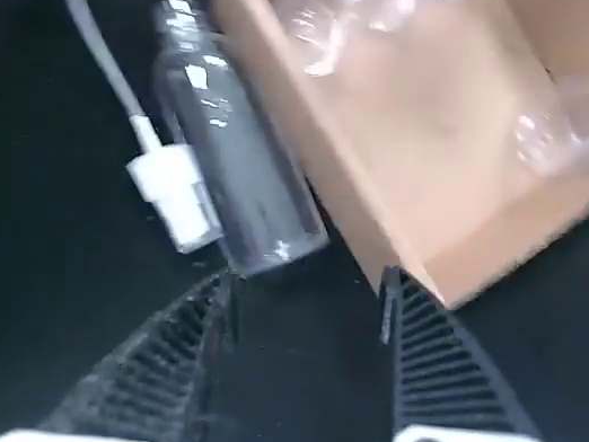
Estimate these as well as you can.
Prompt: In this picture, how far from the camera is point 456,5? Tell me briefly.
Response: Looking through the camera, point 456,5 is about 26.1 centimeters away.

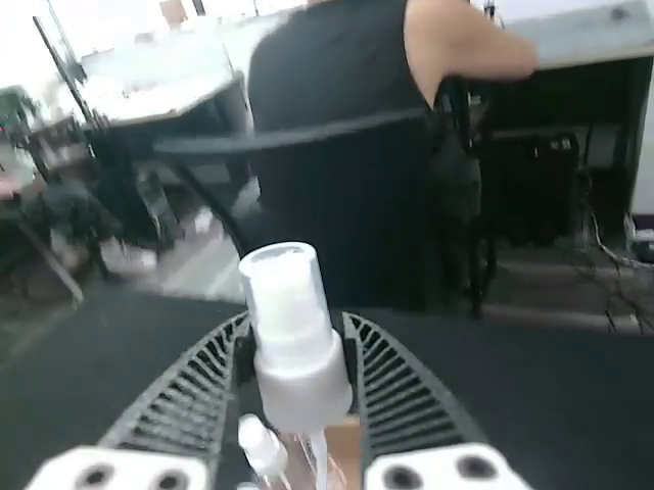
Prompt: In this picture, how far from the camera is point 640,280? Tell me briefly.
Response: Looking through the camera, point 640,280 is about 134.5 centimeters away.

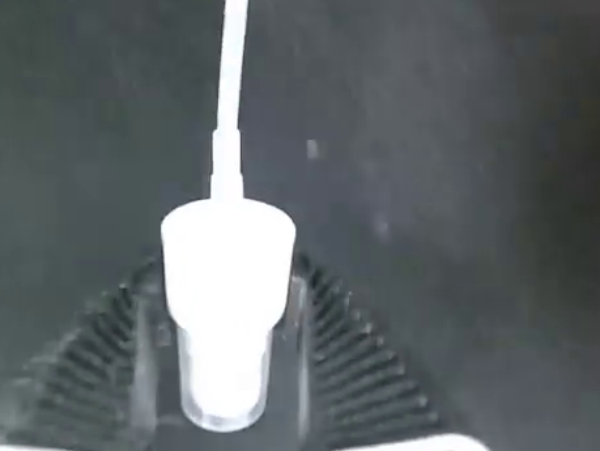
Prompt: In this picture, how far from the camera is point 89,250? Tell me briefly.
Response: Looking through the camera, point 89,250 is about 14.9 centimeters away.

